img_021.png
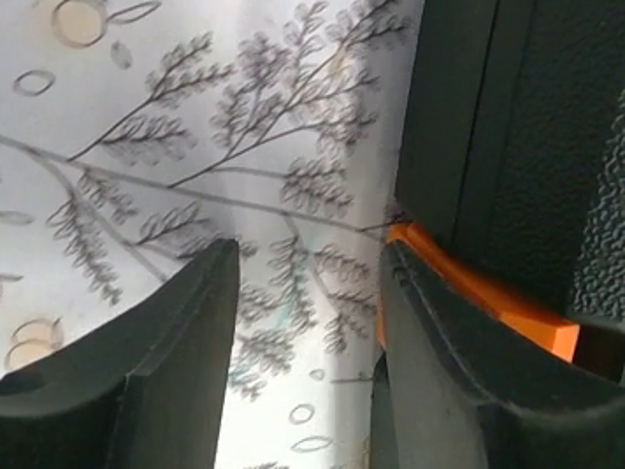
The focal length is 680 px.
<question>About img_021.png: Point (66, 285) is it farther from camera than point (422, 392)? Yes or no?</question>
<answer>Yes</answer>
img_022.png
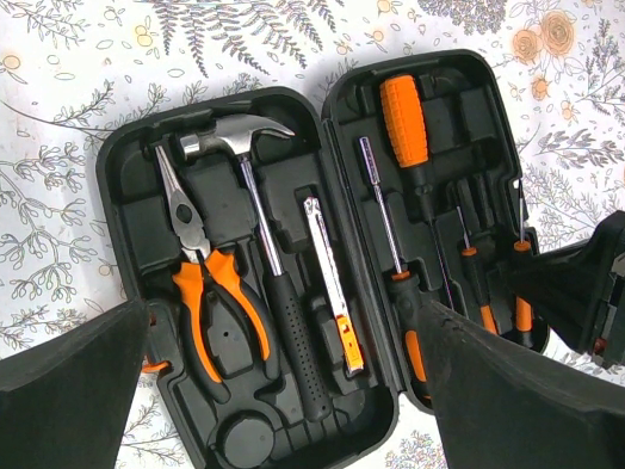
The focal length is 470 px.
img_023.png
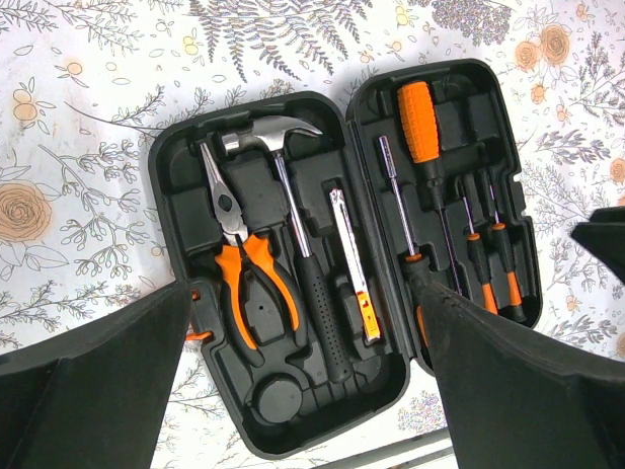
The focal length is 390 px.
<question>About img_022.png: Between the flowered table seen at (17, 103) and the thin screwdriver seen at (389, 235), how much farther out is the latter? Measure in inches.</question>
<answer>2.6</answer>
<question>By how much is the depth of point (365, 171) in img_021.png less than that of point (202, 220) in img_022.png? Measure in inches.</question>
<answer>4.9</answer>
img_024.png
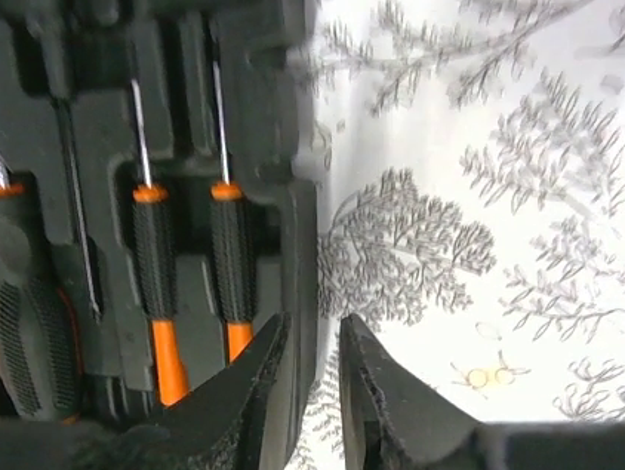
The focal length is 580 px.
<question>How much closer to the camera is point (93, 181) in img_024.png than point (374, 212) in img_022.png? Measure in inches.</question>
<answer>5.0</answer>
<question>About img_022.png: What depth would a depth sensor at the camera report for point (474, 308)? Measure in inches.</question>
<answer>14.2</answer>
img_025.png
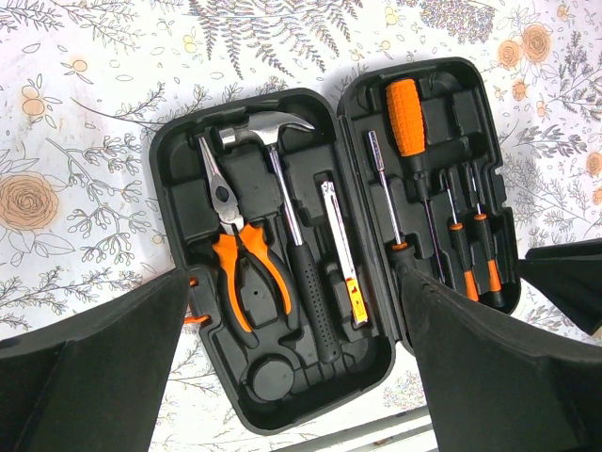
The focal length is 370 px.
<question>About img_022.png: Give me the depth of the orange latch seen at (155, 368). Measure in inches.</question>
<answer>10.4</answer>
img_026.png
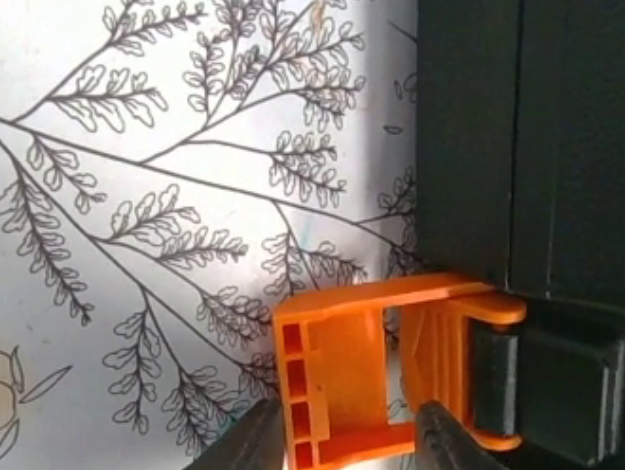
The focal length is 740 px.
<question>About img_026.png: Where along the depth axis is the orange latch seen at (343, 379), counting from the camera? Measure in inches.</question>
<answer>5.8</answer>
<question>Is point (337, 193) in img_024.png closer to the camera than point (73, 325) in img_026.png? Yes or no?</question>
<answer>No</answer>
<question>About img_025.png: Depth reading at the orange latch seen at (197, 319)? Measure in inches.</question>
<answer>10.3</answer>
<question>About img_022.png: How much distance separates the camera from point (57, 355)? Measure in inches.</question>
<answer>3.7</answer>
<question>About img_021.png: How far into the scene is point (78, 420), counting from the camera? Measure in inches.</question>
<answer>2.2</answer>
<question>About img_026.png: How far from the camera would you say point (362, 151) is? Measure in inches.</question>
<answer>6.0</answer>
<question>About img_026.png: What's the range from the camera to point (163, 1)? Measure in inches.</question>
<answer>4.8</answer>
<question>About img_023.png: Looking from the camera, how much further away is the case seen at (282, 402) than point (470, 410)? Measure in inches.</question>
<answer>7.6</answer>
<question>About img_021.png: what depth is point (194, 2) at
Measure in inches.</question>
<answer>5.0</answer>
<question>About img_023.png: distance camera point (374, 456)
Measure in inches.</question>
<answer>13.8</answer>
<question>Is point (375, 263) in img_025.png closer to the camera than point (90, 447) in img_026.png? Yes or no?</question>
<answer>No</answer>
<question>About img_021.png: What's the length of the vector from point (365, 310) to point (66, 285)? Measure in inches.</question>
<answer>2.9</answer>
